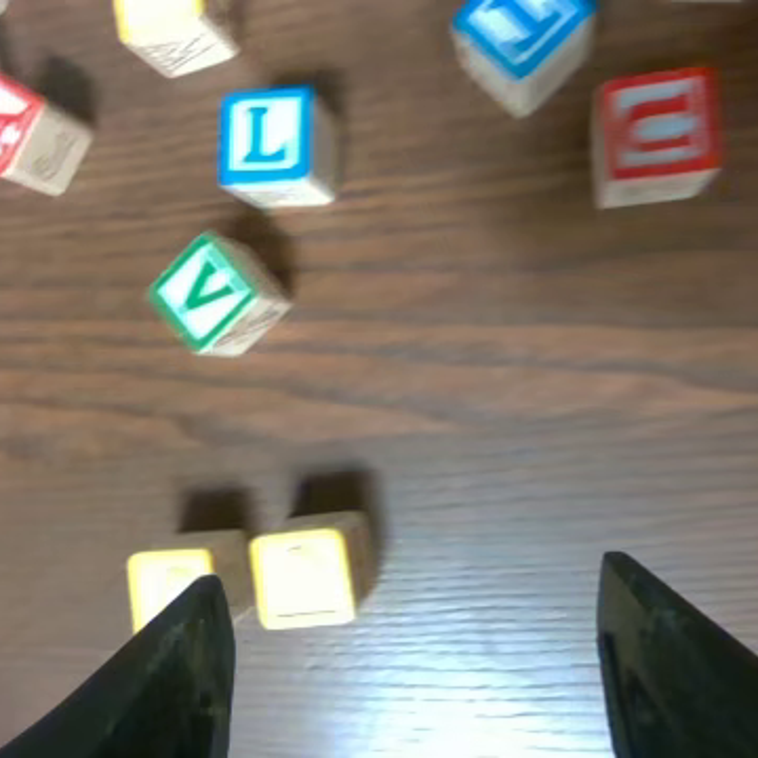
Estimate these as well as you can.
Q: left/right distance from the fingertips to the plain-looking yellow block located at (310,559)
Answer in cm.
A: It comes to 2.7 cm to the left.
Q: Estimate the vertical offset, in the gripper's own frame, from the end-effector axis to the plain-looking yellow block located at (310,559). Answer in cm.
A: You'd move 7.0 cm down.
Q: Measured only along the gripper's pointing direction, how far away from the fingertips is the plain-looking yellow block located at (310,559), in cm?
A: Looks like 9.8 cm.
